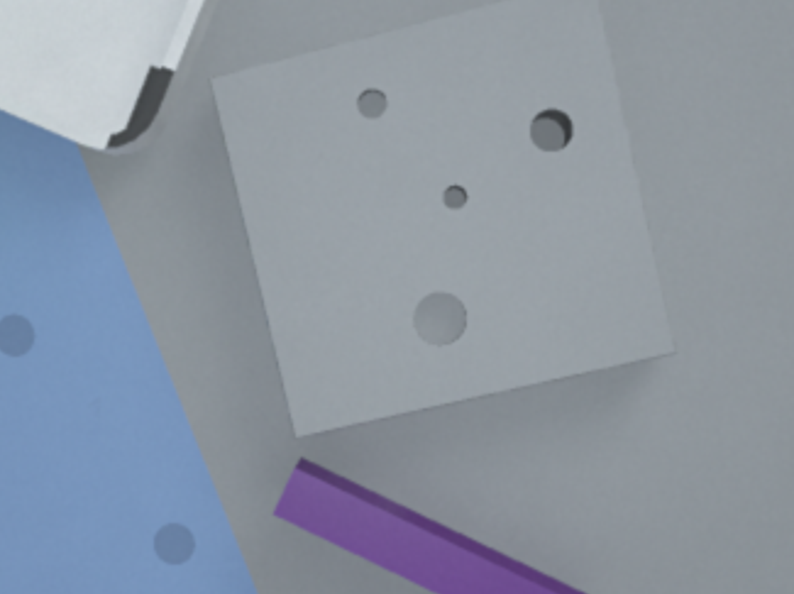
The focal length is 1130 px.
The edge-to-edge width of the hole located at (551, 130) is 0.8cm.
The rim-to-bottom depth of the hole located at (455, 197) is 0.8cm.
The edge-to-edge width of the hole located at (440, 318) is 1.0cm.
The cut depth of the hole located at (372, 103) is 0.4cm.
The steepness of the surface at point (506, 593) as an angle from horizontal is 0 deg.
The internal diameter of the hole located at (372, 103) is 0.6cm.
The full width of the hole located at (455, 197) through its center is 0.5cm.
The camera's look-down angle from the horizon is 89 deg.
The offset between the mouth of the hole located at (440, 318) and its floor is 0.4cm.
